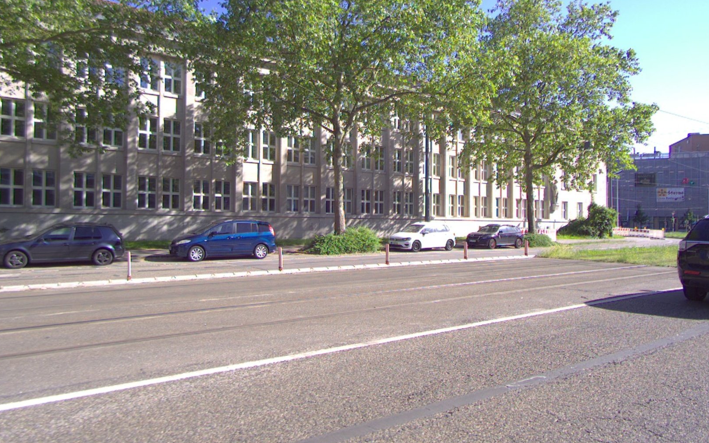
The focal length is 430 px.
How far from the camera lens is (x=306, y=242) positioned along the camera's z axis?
2617 centimetres

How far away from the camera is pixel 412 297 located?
8.81 m

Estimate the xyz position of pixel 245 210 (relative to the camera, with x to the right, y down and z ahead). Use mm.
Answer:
(-7551, -727, 29443)

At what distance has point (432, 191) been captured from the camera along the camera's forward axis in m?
39.6

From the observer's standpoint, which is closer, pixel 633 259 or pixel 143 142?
pixel 633 259

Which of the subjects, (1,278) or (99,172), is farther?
(99,172)

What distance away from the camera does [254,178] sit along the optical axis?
1169 inches

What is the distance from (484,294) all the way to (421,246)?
49.1 feet

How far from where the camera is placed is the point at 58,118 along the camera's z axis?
19.1 m

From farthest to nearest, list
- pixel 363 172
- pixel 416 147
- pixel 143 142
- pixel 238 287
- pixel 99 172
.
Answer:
pixel 416 147, pixel 363 172, pixel 143 142, pixel 99 172, pixel 238 287

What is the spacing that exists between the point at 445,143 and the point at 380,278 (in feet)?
101

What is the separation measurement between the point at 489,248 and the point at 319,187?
13.0 m

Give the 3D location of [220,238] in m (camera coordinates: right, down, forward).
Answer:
(-5.52, 0.66, 17.58)

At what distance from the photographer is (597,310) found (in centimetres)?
768

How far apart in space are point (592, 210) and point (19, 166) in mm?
49043

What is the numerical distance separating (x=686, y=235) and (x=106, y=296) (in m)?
10.9

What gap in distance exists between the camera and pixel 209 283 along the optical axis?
1029 cm

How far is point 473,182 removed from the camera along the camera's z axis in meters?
42.9

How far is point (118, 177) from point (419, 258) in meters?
20.7

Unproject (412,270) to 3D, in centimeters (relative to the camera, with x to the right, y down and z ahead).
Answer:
(177, 145, 1337)

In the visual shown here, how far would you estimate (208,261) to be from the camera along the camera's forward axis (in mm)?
17277

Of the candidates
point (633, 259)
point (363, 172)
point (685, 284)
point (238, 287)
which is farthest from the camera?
point (363, 172)

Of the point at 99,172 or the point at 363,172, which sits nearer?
the point at 99,172
